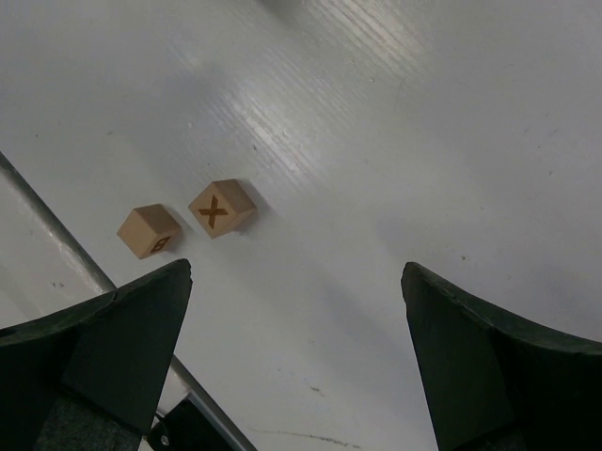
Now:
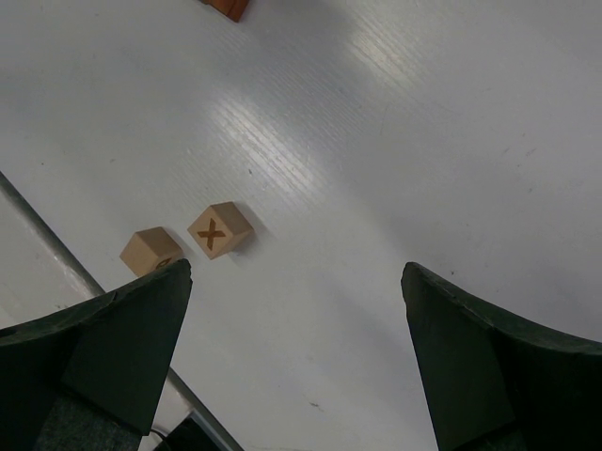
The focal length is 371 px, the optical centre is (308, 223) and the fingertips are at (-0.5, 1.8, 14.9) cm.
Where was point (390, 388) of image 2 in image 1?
[390, 378]
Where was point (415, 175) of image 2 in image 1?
[427, 156]
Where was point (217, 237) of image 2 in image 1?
[219, 215]
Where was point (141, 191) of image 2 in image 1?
[140, 166]
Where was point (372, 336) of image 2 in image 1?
[373, 326]
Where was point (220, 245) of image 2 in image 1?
[222, 224]
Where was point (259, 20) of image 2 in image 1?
out of view
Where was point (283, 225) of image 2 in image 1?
[288, 204]
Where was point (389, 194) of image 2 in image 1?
[399, 177]
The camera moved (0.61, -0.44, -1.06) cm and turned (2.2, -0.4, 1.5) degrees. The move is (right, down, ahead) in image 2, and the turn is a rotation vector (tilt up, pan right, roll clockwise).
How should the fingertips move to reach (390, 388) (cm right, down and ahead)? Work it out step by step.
In image 1: (390, 378)
Lens distortion: small
Without the rotation = (390, 378) rotated by (-2.2, 0.4, -1.5) degrees = (398, 393)
Parallax in x = 398 - 390 = 8 px, too small to triangulate
Estimated depth ≈ 27.8 cm
Right of the camera = (x - centre x) × depth / focal length = (390 - 308) × 27.8 / 371 = 6.1 cm
Down from the camera = (y - centre y) × depth / focal length = (388 - 223) × 27.8 / 371 = 12.4 cm
From the fingertips = (right, down, depth) - fingertips = (6.1, 12.4, 27.8) - (-0.5, 1.8, 14.9) = (6.6, 10.6, 12.9) cm
Between the fingers? no
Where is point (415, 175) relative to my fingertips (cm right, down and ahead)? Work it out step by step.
In image 1: (427, 156)
Lens distortion: small, but there's too little parallax to triangulate reliably
Estimated depth ≈ 24.7 cm
Right of the camera = (x - centre x) × depth / focal length = (415 - 308) × 24.7 / 371 = 7.1 cm
Down from the camera = (y - centre y) × depth / focal length = (175 - 223) × 24.7 / 371 = -3.2 cm
From the fingertips = (right, down, depth) - fingertips = (7.1, -3.2, 24.7) - (-0.5, 1.8, 14.9) = (7.6, -5.0, 9.8) cm
Between the fingers? no
